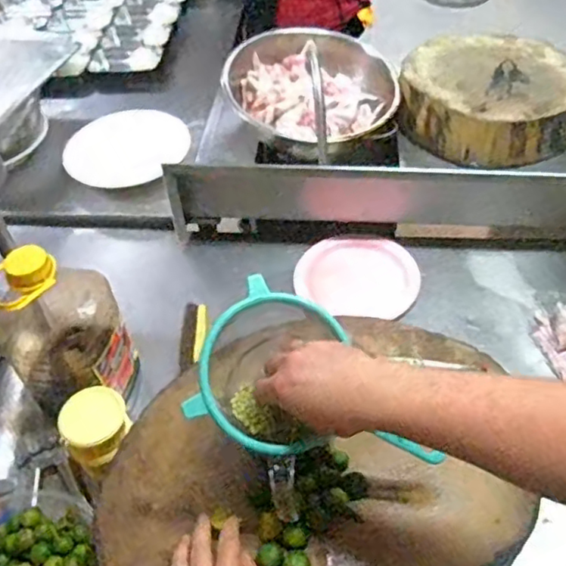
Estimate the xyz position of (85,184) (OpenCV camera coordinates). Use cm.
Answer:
(-38.9, -19.4, 118.4)

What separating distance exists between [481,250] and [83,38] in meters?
1.244

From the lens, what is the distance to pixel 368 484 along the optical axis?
609 millimetres

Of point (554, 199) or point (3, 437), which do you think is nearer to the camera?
point (3, 437)

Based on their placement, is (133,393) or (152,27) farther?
(152,27)

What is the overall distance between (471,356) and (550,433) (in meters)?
0.311

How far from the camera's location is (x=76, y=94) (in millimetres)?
1457

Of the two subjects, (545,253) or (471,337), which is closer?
(471,337)

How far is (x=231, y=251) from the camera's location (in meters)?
1.098

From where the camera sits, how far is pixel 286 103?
3.944ft

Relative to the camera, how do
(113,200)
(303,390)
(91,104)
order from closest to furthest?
(303,390) < (113,200) < (91,104)

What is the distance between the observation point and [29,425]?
32.86 inches

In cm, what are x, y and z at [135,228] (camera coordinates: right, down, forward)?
(-28.2, -10.5, 115.3)

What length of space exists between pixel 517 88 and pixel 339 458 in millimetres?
897

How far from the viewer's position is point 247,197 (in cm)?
106.9

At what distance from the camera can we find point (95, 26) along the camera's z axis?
1691mm

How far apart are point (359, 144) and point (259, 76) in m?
0.298

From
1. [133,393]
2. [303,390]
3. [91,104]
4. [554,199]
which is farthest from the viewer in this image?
[91,104]

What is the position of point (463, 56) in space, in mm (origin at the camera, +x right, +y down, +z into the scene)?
(388, -487, 1288)

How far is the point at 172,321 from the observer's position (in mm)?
1019

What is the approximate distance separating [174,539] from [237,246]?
61.0 cm

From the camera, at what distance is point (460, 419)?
0.426 m

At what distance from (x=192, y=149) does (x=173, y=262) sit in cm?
26.0
